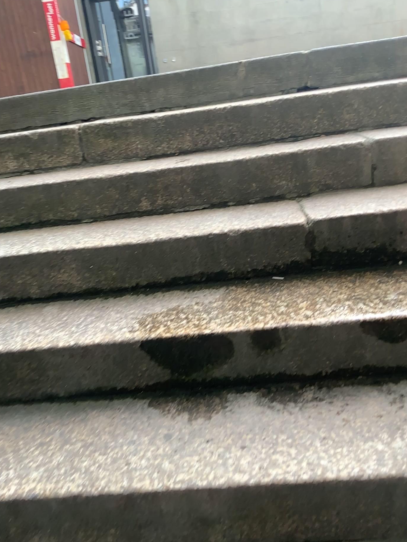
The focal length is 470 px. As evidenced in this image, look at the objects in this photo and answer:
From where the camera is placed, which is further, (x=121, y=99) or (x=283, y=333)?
(x=121, y=99)

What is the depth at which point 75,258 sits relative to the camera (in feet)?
4.97

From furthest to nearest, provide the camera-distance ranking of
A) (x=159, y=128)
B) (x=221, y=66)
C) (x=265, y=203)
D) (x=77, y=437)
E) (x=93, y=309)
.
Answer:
(x=221, y=66)
(x=159, y=128)
(x=265, y=203)
(x=93, y=309)
(x=77, y=437)

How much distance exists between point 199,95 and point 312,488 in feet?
5.79

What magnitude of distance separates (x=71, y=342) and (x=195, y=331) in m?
0.34

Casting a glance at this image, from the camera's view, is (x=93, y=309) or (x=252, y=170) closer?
(x=93, y=309)

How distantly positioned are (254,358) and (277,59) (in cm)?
152

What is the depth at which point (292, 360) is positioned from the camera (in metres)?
1.22

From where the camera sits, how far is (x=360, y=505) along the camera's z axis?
3.12 ft

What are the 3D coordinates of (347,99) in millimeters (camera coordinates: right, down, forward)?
(575, -684, 1856)

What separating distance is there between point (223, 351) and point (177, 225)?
52cm

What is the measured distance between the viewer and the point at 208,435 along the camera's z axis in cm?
108

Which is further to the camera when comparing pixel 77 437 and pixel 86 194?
pixel 86 194

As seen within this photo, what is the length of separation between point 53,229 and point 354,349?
1.14 metres

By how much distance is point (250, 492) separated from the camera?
965 millimetres

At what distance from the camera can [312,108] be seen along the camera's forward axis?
73.9 inches

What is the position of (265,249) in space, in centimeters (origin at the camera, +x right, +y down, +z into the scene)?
(20, -7, 146)

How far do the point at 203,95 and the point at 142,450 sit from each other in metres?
1.65

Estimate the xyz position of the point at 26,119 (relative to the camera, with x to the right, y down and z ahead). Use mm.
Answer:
(-846, -728, 2231)

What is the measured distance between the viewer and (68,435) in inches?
45.0

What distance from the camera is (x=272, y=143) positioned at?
1.88 m

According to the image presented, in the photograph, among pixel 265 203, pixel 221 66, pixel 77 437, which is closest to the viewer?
pixel 77 437

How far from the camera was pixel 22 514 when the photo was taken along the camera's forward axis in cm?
105
